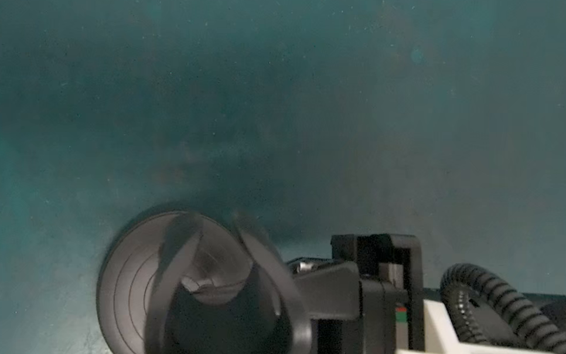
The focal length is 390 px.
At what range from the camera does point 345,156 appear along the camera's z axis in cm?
34.6

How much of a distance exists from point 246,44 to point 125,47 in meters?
0.10

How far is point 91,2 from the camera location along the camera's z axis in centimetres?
27.6

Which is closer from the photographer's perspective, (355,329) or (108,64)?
(355,329)

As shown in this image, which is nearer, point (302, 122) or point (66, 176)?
point (66, 176)

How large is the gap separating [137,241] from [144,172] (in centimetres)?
4.8

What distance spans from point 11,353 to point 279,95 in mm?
264

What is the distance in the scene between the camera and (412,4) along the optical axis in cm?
38.7

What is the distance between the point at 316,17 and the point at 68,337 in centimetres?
30.6

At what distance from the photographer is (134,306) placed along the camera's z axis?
0.26 m

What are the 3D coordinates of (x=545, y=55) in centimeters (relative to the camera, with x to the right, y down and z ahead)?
(25.7, -11.4, 44.3)

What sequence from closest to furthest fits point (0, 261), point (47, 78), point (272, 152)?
point (0, 261) < point (47, 78) < point (272, 152)

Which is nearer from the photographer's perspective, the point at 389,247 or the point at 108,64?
the point at 389,247

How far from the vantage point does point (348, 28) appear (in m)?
0.36

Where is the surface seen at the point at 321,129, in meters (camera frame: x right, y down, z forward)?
(0.029, -0.038, 0.340)

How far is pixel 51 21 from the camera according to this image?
0.866ft

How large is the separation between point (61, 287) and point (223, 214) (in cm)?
12.6

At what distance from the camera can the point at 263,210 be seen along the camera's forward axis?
1.031 feet

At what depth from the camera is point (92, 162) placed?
0.27 metres

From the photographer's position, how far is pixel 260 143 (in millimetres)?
318

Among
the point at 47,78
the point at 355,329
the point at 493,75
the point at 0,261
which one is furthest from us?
the point at 493,75

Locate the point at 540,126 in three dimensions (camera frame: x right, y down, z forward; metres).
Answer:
(0.245, -0.046, 0.430)

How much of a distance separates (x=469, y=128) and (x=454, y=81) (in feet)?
0.14
